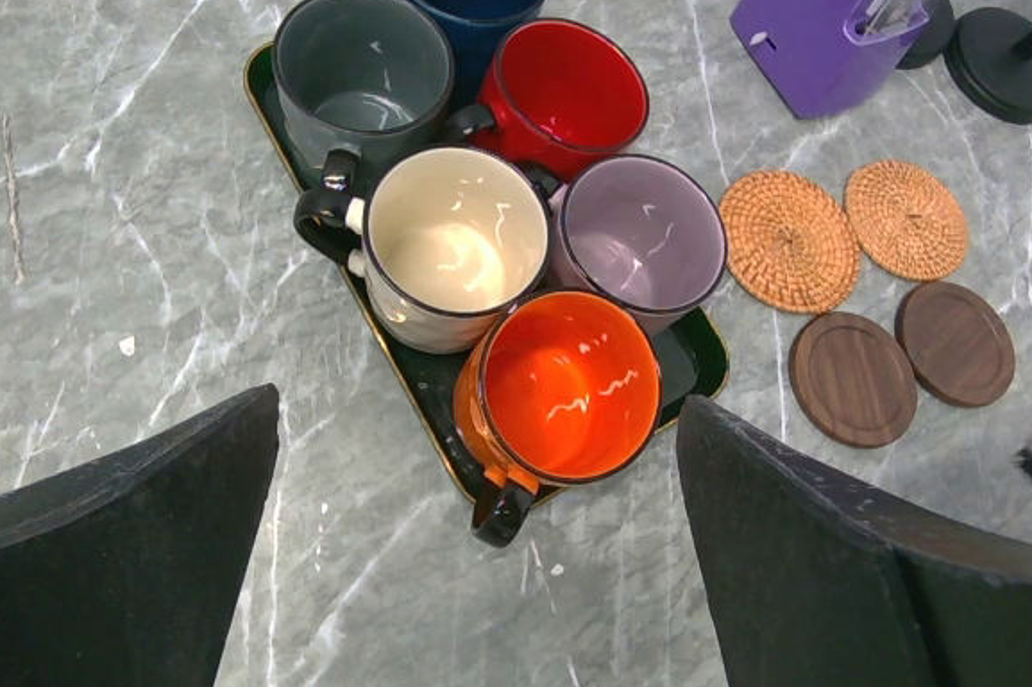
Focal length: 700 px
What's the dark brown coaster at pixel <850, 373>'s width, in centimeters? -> 8.9 cm
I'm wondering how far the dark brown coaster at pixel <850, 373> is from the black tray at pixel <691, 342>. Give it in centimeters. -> 11.1 cm
